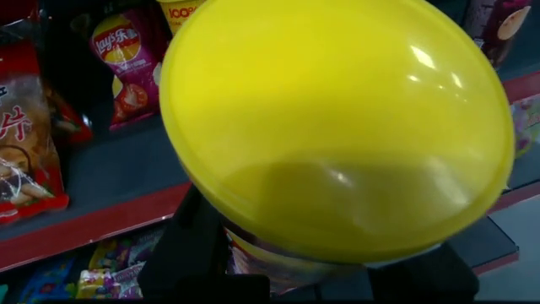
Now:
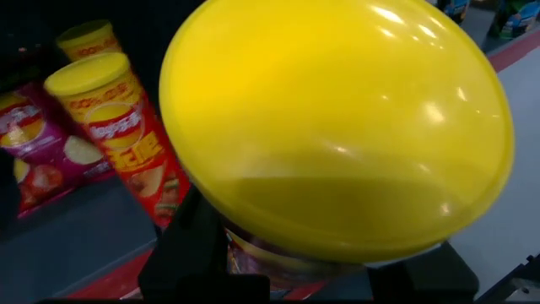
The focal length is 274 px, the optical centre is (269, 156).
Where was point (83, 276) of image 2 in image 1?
[155, 183]
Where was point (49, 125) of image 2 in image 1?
[143, 49]
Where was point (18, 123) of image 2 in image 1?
[119, 43]
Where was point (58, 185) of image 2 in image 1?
[143, 105]
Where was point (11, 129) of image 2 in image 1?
[114, 48]
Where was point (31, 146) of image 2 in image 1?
[127, 65]
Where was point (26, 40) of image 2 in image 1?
out of view
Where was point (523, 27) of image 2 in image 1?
out of view
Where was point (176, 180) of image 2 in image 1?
hidden
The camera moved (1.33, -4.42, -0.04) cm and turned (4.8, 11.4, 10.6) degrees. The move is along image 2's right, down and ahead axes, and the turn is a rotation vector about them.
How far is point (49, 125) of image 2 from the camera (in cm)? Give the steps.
In image 1: (143, 49)
Lens distortion: small
With the camera's turn undone = (143, 49) rotated by (-4.8, -11.4, -10.6) degrees = (56, 95)
Shift in y = 95 - 125 = -30 px
Pixels from centre = 95 - 156 = -61 px
Depth = (focal length * move down - pixels from centre * move ahead) / shift = (274 * (-4.42) - (-61) * (-0.04)) / (-30) = (-1211.08 - 2.44) / (-30) = -1213.52 / (-30) = 40.5 cm
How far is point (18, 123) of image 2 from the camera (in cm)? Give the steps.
In image 1: (119, 43)
Lens distortion: small
With the camera's turn undone = (119, 43) rotated by (-4.8, -11.4, -10.6) degrees = (25, 92)
Shift in y = 92 - 123 = -31 px
Pixels from centre = 92 - 156 = -64 px
Depth = (focal length * move down - pixels from centre * move ahead) / shift = (274 * (-4.42) - (-64) * (-0.04)) / (-31) = (-1211.08 - 2.56) / (-31) = -1213.64 / (-31) = 39.1 cm
